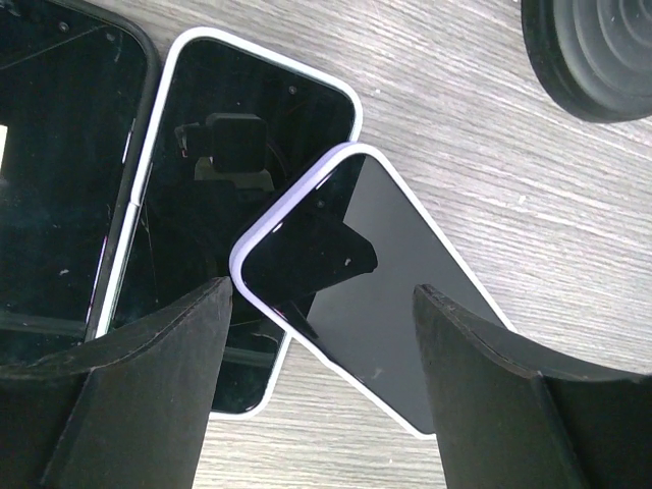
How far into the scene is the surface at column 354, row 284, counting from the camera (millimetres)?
roughly 172mm
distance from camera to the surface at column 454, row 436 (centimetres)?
roughly 10.1cm
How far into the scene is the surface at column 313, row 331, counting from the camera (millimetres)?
roughly 172mm
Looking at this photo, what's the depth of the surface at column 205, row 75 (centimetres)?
roughly 14.1cm
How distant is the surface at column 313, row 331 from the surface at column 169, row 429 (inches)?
roughly 3.3in
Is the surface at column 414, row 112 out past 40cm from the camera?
no
